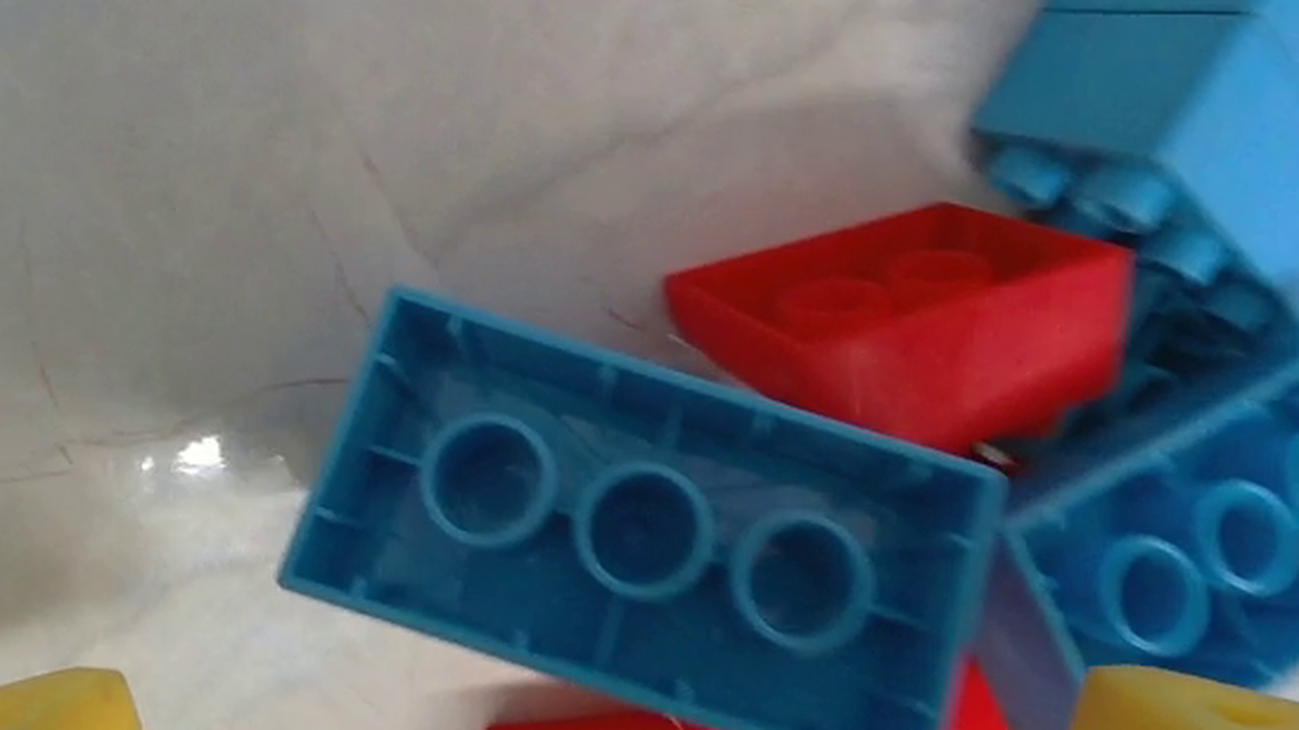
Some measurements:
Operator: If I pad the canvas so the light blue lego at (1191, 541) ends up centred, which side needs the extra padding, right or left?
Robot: right
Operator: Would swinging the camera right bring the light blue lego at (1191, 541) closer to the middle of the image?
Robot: yes
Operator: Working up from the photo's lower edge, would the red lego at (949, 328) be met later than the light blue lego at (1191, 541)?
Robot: yes
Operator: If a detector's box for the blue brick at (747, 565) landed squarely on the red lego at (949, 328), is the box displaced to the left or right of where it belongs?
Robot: right
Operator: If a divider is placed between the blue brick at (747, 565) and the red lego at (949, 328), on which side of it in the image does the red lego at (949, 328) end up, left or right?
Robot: right
